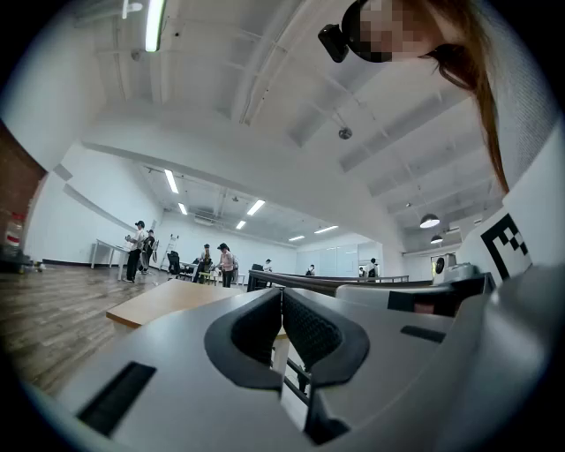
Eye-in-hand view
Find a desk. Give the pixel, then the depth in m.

(168,300), 0.59 m

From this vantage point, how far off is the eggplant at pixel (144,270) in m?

No eggplant visible.

